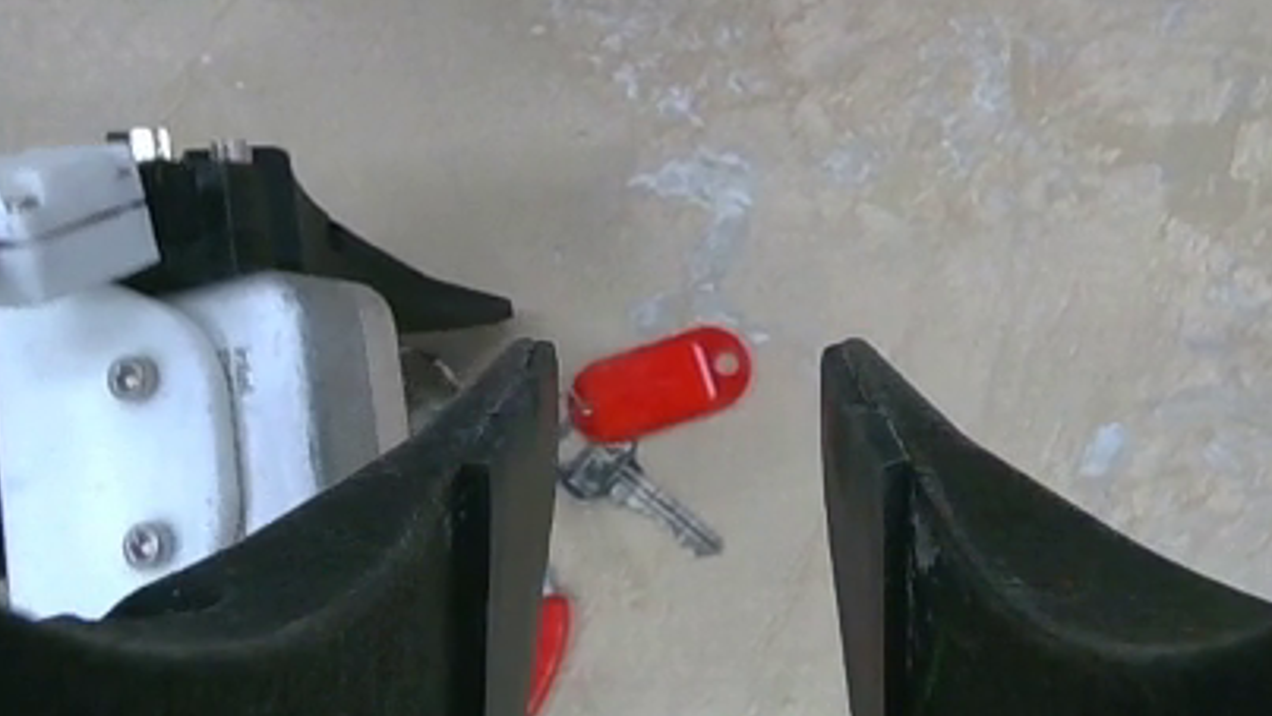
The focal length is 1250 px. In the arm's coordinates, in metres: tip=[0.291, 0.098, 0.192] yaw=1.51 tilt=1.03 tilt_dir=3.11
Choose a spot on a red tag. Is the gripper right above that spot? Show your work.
Red tag: pixel (670, 380)
Where the gripper would land: (727, 388)
Error right in the picture ≈ -0.015 m
Error up in the picture ≈ 0.002 m
Picture right, in the arm's axes = (cos(yaw), sin(yaw)) = (cos(1.51), sin(1.51)) = (0.061, 0.998)
Picture up, in the arm's axes = (-sin(yaw), cos(yaw)) = (-0.998, 0.061)
Move = error right × picture right + error up × picture up = -0.015 × (0.061, 0.998) + 0.002 × (-0.998, 0.061) = (-0.003, -0.015) m
New position = tip + move = (0.291, 0.098) + (-0.003, -0.015) = (0.288, 0.083) m
Distance to move = √((-0.003)² + (-0.015)²) = 0.015 m
Lined up (within 0.02 m)? 0.015 < 0.02, so yes
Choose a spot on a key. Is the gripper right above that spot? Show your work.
Key: pixel (601, 471)
Where the gripper would land: (727, 388)
Error right in the picture ≈ -0.034 m
Error up in the picture ≈ -0.021 m
Picture right, in the arm's axes = (cos(yaw), sin(yaw)) = (cos(1.51), sin(1.51)) = (0.061, 0.998)
Picture up, in the arm's axes = (-sin(yaw), cos(yaw)) = (-0.998, 0.061)
Move = error right × picture right + error up × picture up = -0.034 × (0.061, 0.998) + (-0.021) × (-0.998, 0.061) = (0.019, -0.035) m
New position = tip + move = (0.291, 0.098) + (0.019, -0.035) = (0.310, 0.063) m
Distance to move = √(0.019² + (-0.035)²) = 0.040 m
Lined up (within 0.02 m)? 0.040 ≥ 0.02, so no
